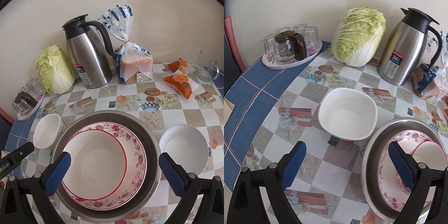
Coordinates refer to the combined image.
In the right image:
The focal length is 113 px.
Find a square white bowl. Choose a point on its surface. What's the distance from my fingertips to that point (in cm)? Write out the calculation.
Where the fingertips would meet: pixel (346, 141), depth ≈ 13.1 cm
Square white bowl: pixel (349, 114), depth ≈ 27.6 cm
Forward = object depth - fingertip depth = 27.6 - 13.1 = 14.5 cm
Right of the fingertips ≈ 0.6 cm
Down from the fingertips ≈ -2.9 cm
Straight-line distance = sqrt(forward^2 + right^2 + down^2) = sqrt(14.5^2 + 0.6^2 + (-2.9)^2) = 14.8 cm
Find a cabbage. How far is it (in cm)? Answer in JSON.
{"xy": [359, 37], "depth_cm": 25.3}
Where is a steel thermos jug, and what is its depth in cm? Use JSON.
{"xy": [407, 46], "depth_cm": 24.6}
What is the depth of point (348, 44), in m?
0.276
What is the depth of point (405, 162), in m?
0.076
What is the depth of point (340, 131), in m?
0.251
